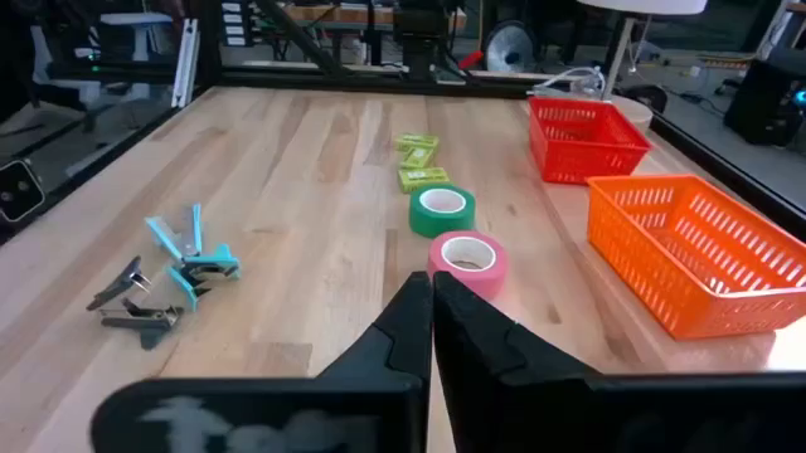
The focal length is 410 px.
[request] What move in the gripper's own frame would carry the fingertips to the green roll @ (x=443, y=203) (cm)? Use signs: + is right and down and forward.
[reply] (+2.9, +6.1, +28.1)
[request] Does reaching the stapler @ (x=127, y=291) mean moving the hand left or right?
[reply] left
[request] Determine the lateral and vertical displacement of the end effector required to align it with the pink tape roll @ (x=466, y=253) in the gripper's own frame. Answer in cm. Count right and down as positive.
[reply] (+4.1, +8.2)
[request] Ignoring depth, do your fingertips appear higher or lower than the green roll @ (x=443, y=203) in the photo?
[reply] lower
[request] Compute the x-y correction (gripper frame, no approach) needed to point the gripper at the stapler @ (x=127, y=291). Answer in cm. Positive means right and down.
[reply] (-20.3, +8.6)
